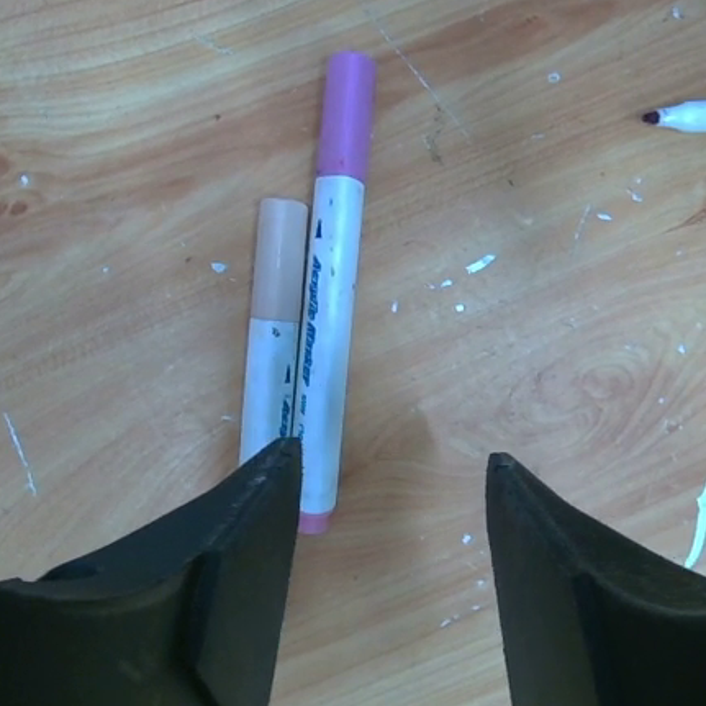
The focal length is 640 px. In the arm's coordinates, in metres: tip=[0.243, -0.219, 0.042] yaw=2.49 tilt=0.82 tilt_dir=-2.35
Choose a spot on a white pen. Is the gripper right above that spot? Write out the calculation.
White pen: at (271, 379)
Where the gripper would land: (379, 440)
Offset right in the picture ≈ -0.029 m
Offset up in the picture ≈ 0.018 m
Picture right, in the arm's axes = (cos(yaw), sin(yaw)) = (cos(2.49), sin(2.49)) = (-0.795, 0.606)
Picture up, in the arm's axes = (-sin(yaw), cos(yaw)) = (-0.606, -0.795)
Move = offset right × picture right + offset up × picture up = -0.029 × (-0.795, 0.606) + 0.018 × (-0.606, -0.795) = (0.012, -0.032) m
New position = tip + move = (0.243, -0.219) + (0.012, -0.032) = (0.255, -0.251) m
Length of the move = √(0.012² + (-0.032)²) = 0.034 m
Lined up (within 0.02 m)? 0.034 ≥ 0.02, so no
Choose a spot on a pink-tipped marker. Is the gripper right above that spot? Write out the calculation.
Pink-tipped marker: at (343, 162)
Where the gripper would land: (379, 440)
Offset right in the picture ≈ -0.012 m
Offset up in the picture ≈ 0.072 m
Picture right, in the arm's axes = (cos(yaw), sin(yaw)) = (cos(2.49), sin(2.49)) = (-0.795, 0.606)
Picture up, in the arm's axes = (-sin(yaw), cos(yaw)) = (-0.606, -0.795)
Move = offset right × picture right + offset up × picture up = -0.012 × (-0.795, 0.606) + 0.072 × (-0.606, -0.795) = (-0.034, -0.065) m
New position = tip + move = (0.243, -0.219) + (-0.034, -0.065) = (0.209, -0.284) m
Length of the move = √((-0.034)² + (-0.065)²) = 0.073 m
Lined up (within 0.02 m)? 0.073 ≥ 0.02, so no
